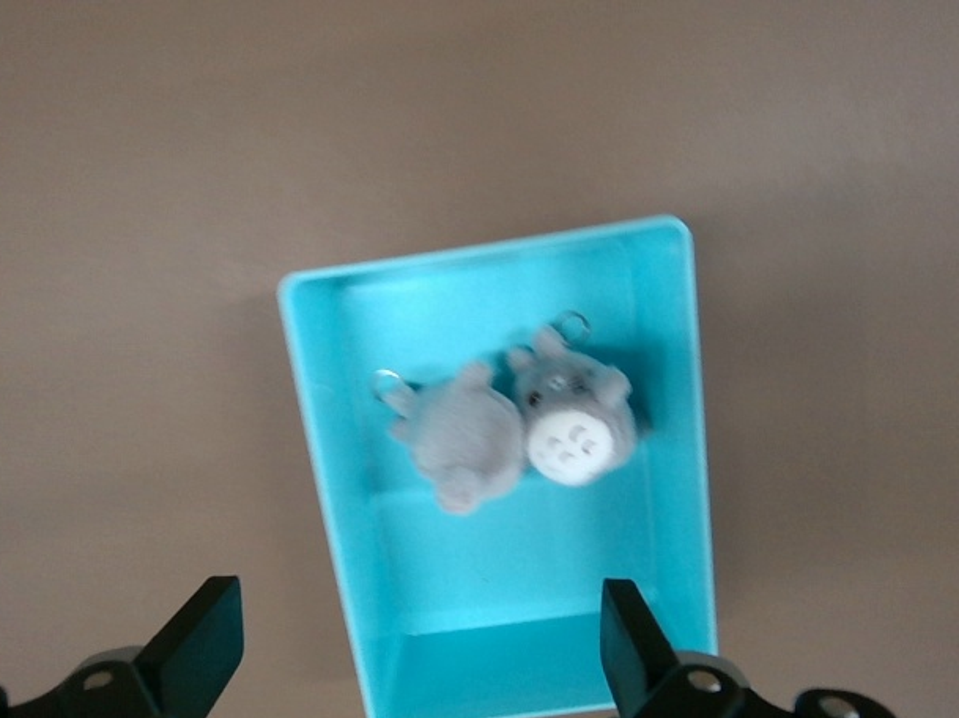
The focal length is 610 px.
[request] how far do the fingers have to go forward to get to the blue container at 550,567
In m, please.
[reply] about 0.331 m
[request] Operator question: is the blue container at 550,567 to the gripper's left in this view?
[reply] no
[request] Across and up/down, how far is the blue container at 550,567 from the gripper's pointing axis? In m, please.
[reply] right: 0.084 m; down: 0.118 m
